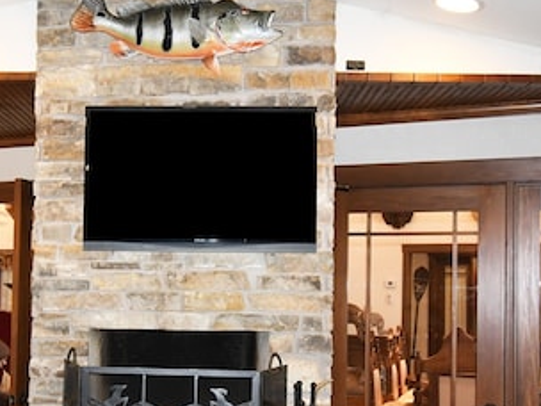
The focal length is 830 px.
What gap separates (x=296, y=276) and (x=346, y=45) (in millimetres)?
1032

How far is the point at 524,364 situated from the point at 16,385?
2493 millimetres

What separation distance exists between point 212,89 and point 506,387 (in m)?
2.07

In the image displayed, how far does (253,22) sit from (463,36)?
3.43ft

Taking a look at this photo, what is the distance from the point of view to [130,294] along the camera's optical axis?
329 cm

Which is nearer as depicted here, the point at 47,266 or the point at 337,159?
the point at 47,266

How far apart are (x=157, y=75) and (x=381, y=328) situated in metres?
1.83

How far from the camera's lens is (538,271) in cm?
414

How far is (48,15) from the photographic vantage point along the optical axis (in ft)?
11.3

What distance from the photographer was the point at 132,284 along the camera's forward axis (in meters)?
3.30

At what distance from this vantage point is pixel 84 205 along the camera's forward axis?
130 inches

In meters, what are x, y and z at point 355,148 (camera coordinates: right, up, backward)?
(0.44, 0.28, -4.44)

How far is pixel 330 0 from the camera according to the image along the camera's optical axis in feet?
11.4

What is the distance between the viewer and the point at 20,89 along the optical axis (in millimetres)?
3803

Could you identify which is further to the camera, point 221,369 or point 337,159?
point 337,159

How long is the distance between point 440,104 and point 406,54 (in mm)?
620

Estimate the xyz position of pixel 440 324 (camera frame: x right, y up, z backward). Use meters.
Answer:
(0.86, -0.62, -4.27)

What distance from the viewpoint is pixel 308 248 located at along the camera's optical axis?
10.8ft

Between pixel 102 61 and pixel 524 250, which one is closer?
pixel 102 61

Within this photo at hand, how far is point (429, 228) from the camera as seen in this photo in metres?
4.32

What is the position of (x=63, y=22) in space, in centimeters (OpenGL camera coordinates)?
(-87, 75, -344)
